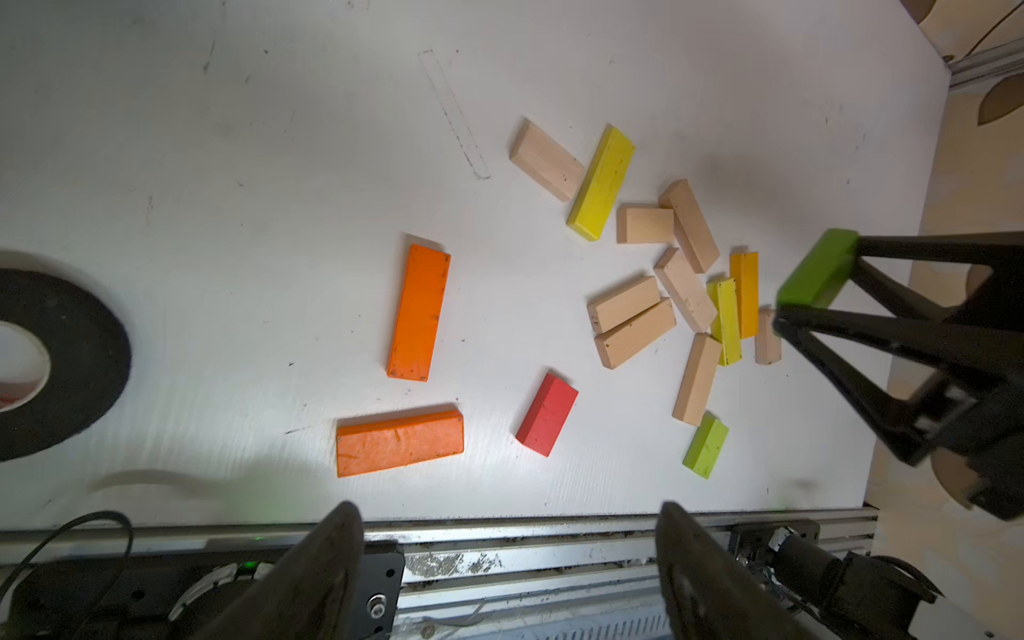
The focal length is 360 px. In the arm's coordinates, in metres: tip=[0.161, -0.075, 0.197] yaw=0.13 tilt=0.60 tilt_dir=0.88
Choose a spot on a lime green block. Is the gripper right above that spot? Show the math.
Lime green block: pixel (816, 281)
Spot straight below the gripper: (399, 380)
Offset right in the image ≈ 0.199 m
Offset up in the image ≈ 0.061 m
Image right, in the arm's axes = (cos(yaw), sin(yaw)) = (cos(0.13), sin(0.13)) = (0.992, 0.130)
Image up, in the arm's axes = (-sin(yaw), cos(yaw)) = (-0.130, 0.992)
Move = offset right × image right + offset up × image up = 0.199 × (0.992, 0.130) + 0.061 × (-0.130, 0.992) = (0.189, 0.086) m
Goal = tip + move = (0.161, -0.075) + (0.189, 0.086) = (0.350, 0.011) m
Distance to move = √(0.189² + 0.086²) = 0.208 m
Lined up (within 0.02 m)? 0.208 ≥ 0.02, so no
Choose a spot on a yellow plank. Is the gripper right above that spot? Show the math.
Yellow plank: pixel (606, 174)
Spot straight below the gripper: (399, 380)
Offset right in the image ≈ 0.174 m
Offset up in the image ≈ 0.150 m
Image right, in the arm's axes = (cos(yaw), sin(yaw)) = (cos(0.13), sin(0.13)) = (0.992, 0.130)
Image up, in the arm's axes = (-sin(yaw), cos(yaw)) = (-0.130, 0.992)
Move = offset right × image right + offset up × image up = 0.174 × (0.992, 0.130) + 0.150 × (-0.130, 0.992) = (0.153, 0.171) m
Goal = tip + move = (0.161, -0.075) + (0.153, 0.171) = (0.314, 0.096) m
Distance to move = √(0.153² + 0.171²) = 0.229 m
Lined up (within 0.02 m)? 0.229 ≥ 0.02, so no
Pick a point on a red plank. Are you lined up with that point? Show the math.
Red plank: pixel (556, 396)
Spot straight below the gripper: (399, 380)
Offset right in the image ≈ 0.129 m
Offset up in the image ≈ -0.027 m
Image right, in the arm's axes = (cos(yaw), sin(yaw)) = (cos(0.13), sin(0.13)) = (0.992, 0.130)
Image up, in the arm's axes = (-sin(yaw), cos(yaw)) = (-0.130, 0.992)
Move = offset right × image right + offset up × image up = 0.129 × (0.992, 0.130) + (-0.027) × (-0.130, 0.992) = (0.131, -0.010) m
Goal = tip + move = (0.161, -0.075) + (0.131, -0.010) = (0.292, -0.085) m
Distance to move = √(0.131² + (-0.010)²) = 0.131 m
Lined up (within 0.02 m)? 0.131 ≥ 0.02, so no
